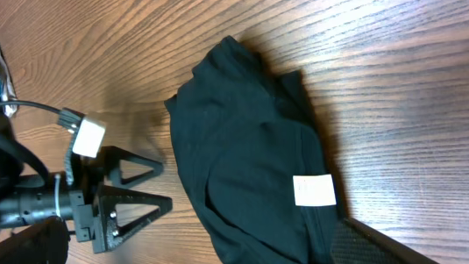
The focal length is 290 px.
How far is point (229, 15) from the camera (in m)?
0.279
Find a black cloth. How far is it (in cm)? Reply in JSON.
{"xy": [246, 140], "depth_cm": 27.8}
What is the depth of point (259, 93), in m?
0.250
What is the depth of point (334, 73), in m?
0.242
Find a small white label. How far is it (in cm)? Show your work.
Location: (314, 191)
Opposite edges: (295, 191), (333, 190)
Span in pixels = √((333 - 295)² + (191 - 190)²) = 38 px
Real span ≈ 3.2 cm
Distance = focal length × real span / span in pixels = 290 × 3.2 / 38 = 24.4 cm
